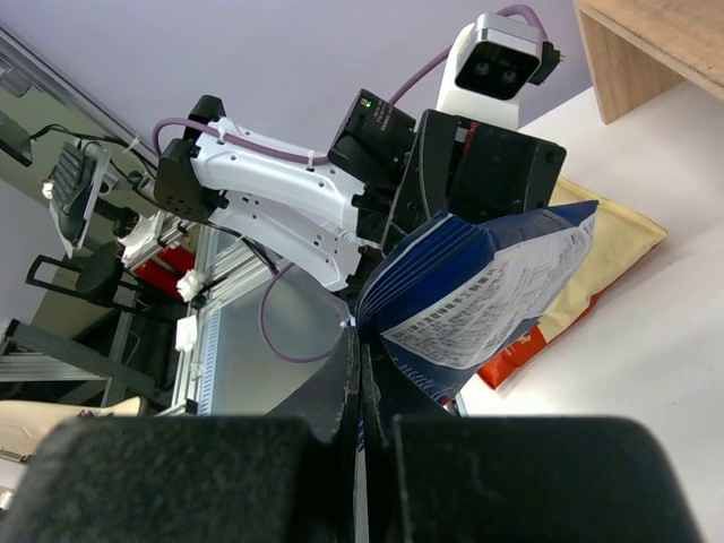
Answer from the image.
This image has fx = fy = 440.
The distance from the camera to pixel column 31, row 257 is 2.4 m.
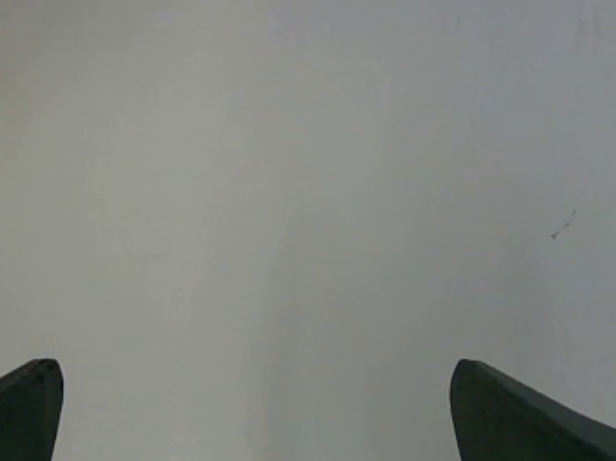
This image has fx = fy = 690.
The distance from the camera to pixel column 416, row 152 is 0.5 m.
